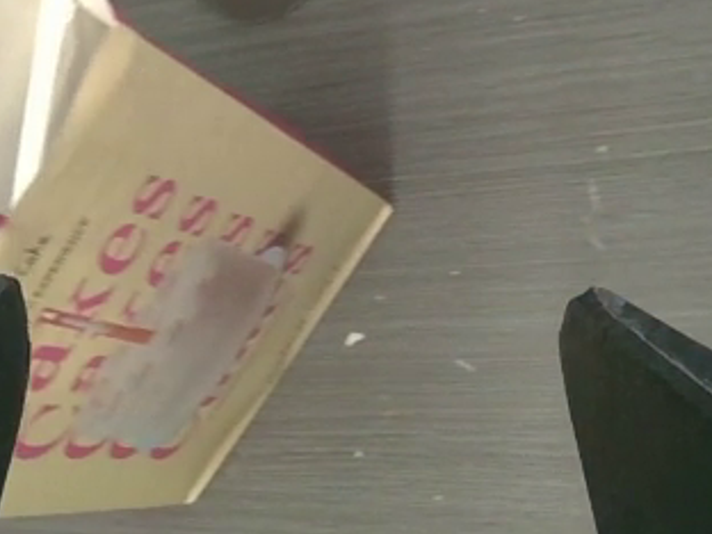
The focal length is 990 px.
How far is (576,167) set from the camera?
0.538 meters

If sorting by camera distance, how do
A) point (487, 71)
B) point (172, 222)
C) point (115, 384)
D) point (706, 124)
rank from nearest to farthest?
1. point (172, 222)
2. point (115, 384)
3. point (706, 124)
4. point (487, 71)

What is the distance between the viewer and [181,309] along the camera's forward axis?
43.9 centimetres

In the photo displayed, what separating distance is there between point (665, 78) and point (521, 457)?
214mm

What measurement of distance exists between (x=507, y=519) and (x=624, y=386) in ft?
1.371

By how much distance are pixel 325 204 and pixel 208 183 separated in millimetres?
106

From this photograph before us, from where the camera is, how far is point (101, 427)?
1.467 feet

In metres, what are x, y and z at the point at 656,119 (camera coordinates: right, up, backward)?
(0.159, 0.079, -0.527)

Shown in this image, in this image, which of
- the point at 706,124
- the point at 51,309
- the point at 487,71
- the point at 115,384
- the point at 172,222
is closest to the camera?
the point at 51,309

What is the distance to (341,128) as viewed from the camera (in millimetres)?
587

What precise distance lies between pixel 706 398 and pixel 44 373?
32.7 cm

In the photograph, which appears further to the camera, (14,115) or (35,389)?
(14,115)

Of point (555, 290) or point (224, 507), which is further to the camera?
point (224, 507)

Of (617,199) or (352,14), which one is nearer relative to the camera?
(617,199)

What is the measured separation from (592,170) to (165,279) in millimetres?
246

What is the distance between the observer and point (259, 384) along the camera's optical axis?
55.8cm

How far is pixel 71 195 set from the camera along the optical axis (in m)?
0.338

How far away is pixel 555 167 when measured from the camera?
0.541m

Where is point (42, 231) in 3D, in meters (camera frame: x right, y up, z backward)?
(-0.108, 0.012, -0.336)

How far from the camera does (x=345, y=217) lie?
0.528m

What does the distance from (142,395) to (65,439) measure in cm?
4.3

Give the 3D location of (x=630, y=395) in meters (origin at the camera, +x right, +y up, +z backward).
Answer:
(0.033, -0.015, -0.122)

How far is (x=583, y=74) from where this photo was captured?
543 millimetres
